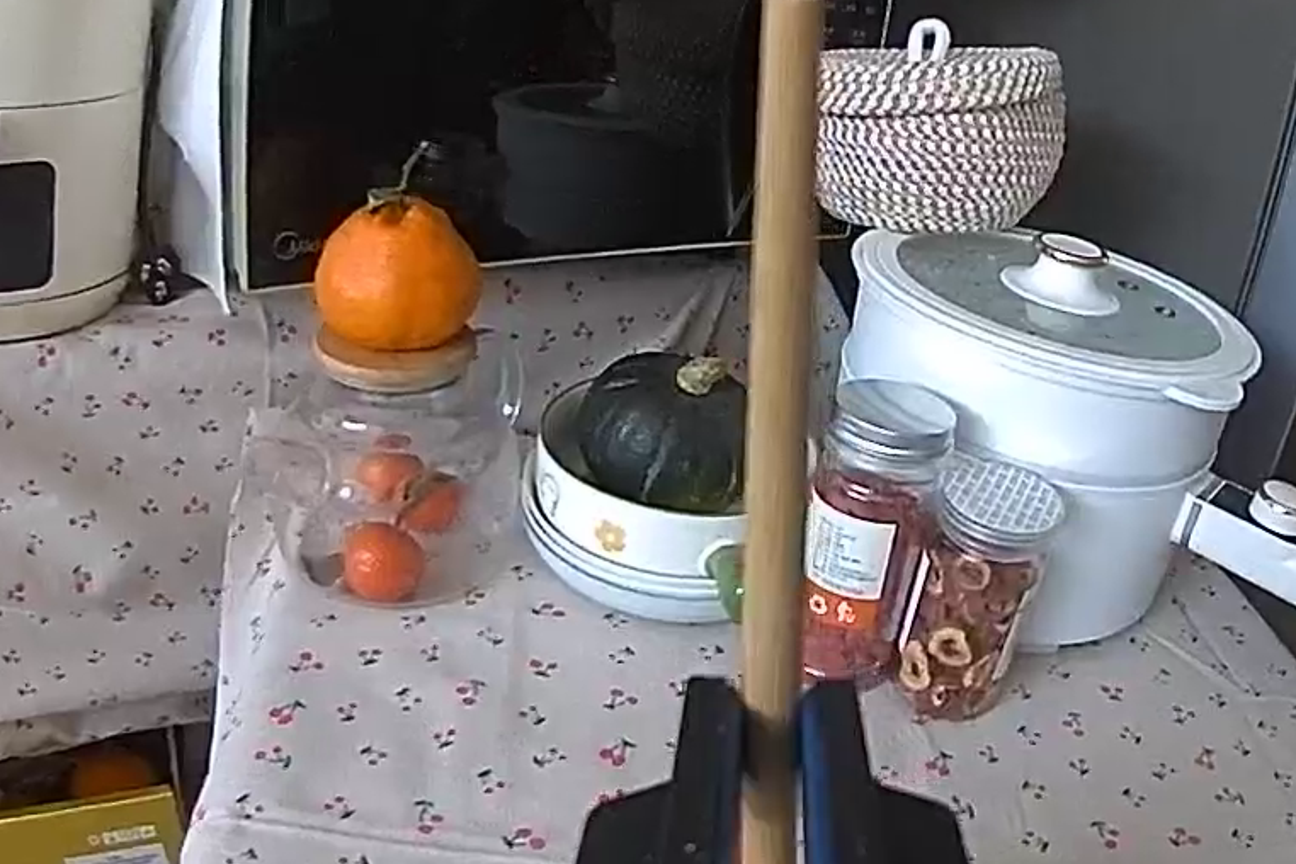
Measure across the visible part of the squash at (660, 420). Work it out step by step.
Real size ≈ 8.3 cm
Opposite edges: (657, 507), (664, 352)
Apparent size = √((664 − 657)² + (507 − 352)²) = 155 px
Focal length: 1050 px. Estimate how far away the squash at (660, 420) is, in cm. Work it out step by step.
Distance = focal length × real size ÷ apparent size = 1050 × 8.3 ÷ 155 = 56.2 cm
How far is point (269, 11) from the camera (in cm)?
45.8
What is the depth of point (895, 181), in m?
0.570
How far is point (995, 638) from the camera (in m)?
0.482
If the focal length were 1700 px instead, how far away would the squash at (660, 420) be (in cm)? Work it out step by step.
Distance = focal length × real size ÷ apparent size = 1700 × 8.3 ÷ 155 = 91.0 cm
